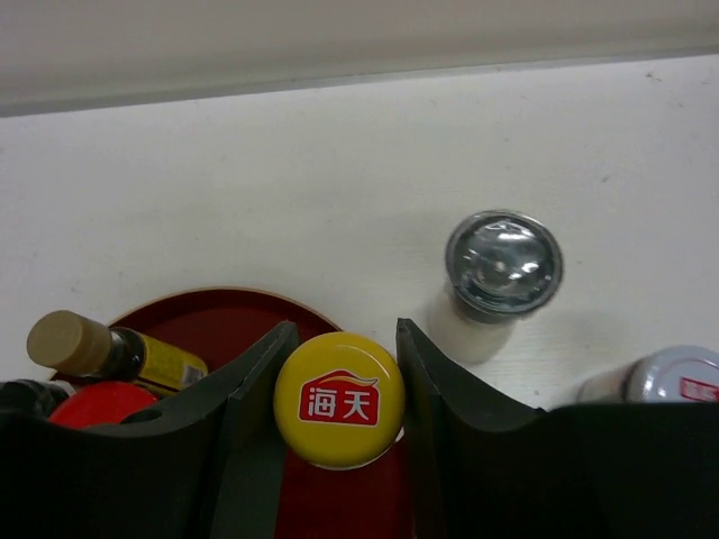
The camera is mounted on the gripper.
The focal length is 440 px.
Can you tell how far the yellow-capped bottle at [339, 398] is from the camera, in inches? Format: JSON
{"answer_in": 4.0}

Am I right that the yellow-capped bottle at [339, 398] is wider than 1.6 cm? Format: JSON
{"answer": true}

